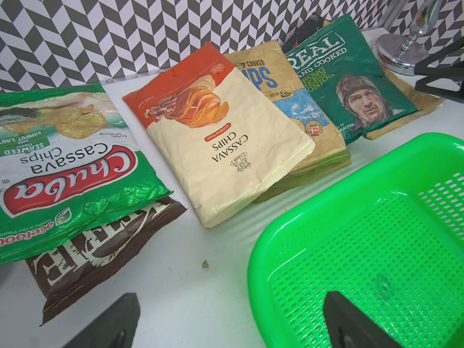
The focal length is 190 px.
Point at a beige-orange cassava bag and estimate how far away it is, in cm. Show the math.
Location: (229, 141)
Edge pixels: (168, 162), (267, 98)
Apparent size = √((267 − 168)² + (162 − 98)²) = 118 px
True size ≈ 19.0 cm
Distance = focal length × true size / apparent size = 190 × 19.0 / 118 = 30.6 cm
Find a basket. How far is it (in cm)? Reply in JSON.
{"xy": [384, 239], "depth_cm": 30.0}
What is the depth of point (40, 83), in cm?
36.7
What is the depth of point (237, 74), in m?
0.357
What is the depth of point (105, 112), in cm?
34.0
